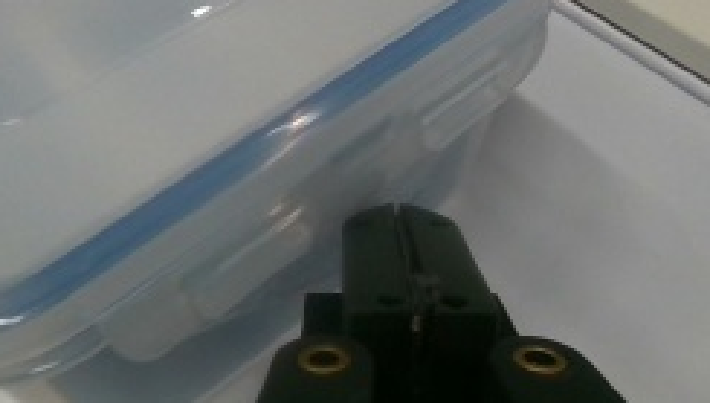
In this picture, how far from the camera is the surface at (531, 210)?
The camera is 15.7 cm from the surface at (531, 210).

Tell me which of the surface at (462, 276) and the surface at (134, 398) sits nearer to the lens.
The surface at (462, 276) is nearer.

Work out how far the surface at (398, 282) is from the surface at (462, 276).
0.8 cm or so.

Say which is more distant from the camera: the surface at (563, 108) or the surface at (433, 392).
The more distant is the surface at (563, 108).

